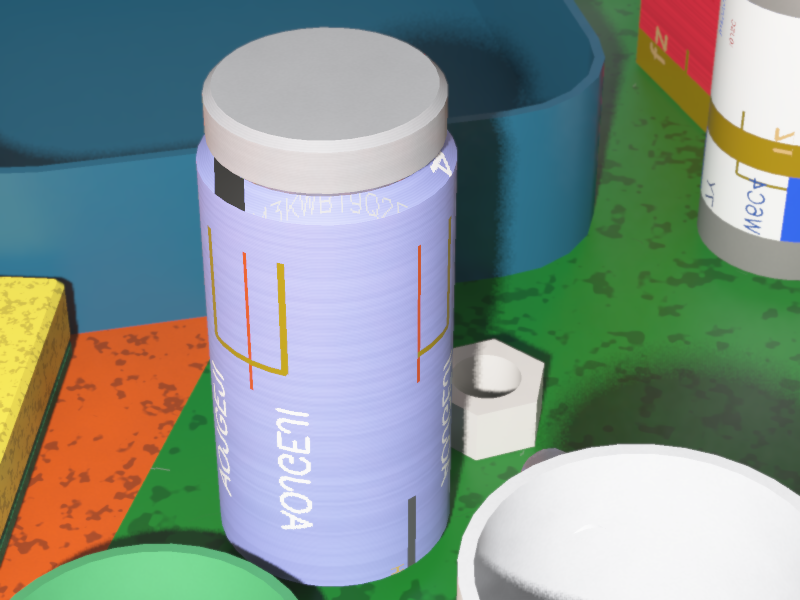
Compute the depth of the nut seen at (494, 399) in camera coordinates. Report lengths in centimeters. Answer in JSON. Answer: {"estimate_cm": 56.3}
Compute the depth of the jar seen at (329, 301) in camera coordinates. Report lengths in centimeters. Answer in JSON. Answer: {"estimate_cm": 46.2}
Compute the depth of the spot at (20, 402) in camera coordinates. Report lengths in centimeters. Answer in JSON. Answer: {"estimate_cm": 54.6}
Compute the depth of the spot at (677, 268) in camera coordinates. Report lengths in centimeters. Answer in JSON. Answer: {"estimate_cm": 64.7}
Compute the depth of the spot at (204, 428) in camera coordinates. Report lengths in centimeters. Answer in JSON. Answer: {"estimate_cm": 57.9}
